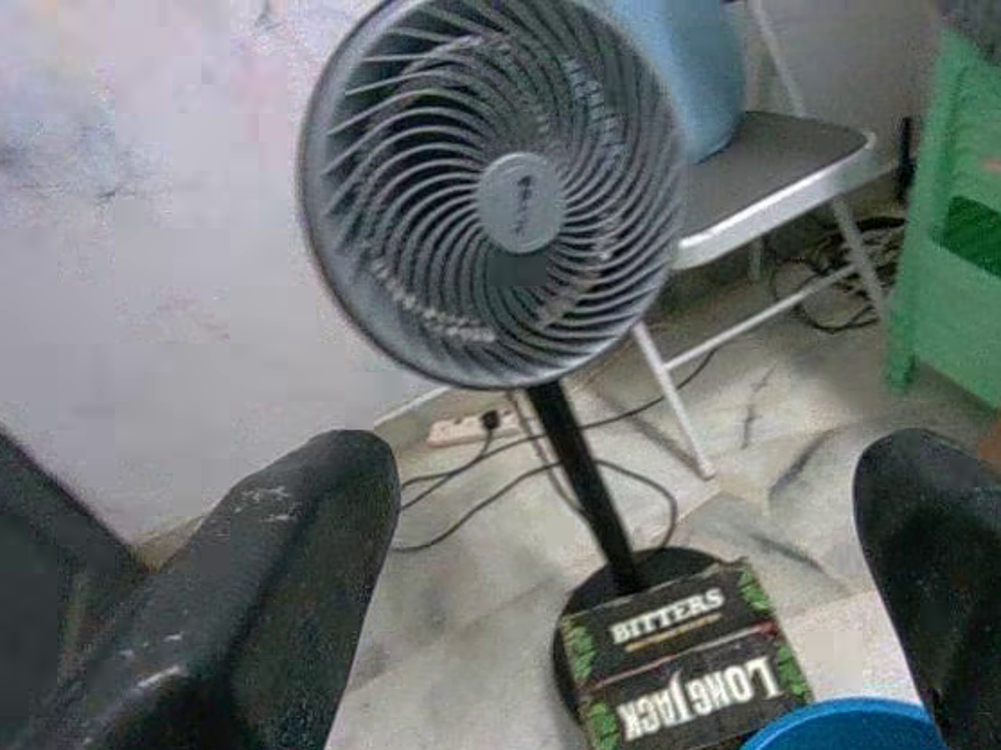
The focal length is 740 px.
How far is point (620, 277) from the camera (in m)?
0.53
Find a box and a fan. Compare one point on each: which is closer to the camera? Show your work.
Box: pixel (685, 664), depth: about 76.9 cm
Fan: pixel (493, 150), depth: about 46.5 cm
Depths: 46.5 < 76.9
Answer: fan
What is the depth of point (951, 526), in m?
0.08
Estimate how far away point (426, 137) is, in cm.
44.3
